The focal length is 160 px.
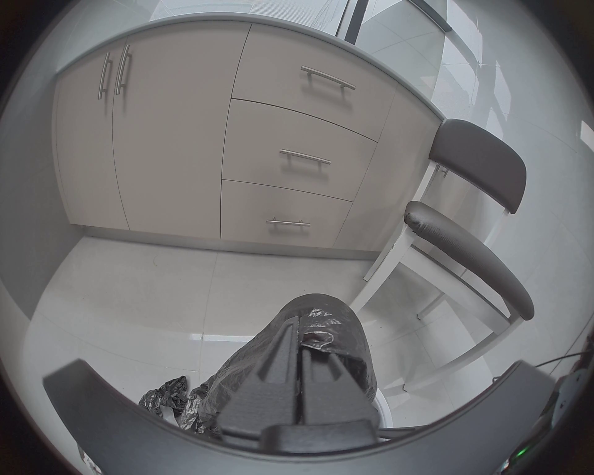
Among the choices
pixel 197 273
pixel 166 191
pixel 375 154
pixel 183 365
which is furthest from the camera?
pixel 197 273

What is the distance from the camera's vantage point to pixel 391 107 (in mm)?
367

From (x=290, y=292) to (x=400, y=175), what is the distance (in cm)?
61.7

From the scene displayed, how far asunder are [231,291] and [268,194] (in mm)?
349

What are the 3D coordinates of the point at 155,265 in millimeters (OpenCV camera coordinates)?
(-539, 106, 482)

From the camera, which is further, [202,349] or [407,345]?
[407,345]

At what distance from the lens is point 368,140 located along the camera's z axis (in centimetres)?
42.9

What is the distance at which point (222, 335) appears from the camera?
386 millimetres

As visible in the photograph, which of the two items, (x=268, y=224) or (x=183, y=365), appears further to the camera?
(x=268, y=224)

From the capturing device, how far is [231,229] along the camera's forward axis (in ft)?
1.751

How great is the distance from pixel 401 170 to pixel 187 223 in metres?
0.802

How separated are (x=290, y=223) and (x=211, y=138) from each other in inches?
13.75

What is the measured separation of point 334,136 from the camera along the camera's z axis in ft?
1.348

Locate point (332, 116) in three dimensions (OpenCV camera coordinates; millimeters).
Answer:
(99, -338, 372)

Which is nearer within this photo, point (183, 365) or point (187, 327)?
point (183, 365)

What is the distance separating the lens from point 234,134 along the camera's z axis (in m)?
0.360

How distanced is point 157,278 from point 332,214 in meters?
0.679

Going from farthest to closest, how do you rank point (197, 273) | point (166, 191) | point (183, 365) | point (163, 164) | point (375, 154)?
point (197, 273) → point (375, 154) → point (166, 191) → point (163, 164) → point (183, 365)

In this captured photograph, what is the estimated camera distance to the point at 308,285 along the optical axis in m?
0.633

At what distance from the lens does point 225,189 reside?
445mm

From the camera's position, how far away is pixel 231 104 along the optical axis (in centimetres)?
31.1

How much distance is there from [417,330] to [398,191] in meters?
0.612

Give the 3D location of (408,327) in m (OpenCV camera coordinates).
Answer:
(0.482, 0.389, 0.548)
